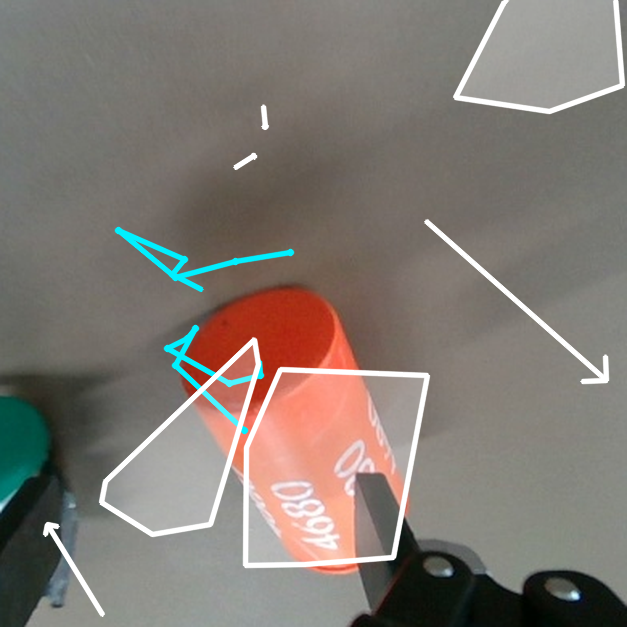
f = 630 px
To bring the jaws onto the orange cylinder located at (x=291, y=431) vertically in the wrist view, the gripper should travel 20 mm up.
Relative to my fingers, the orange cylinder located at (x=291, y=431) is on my right.
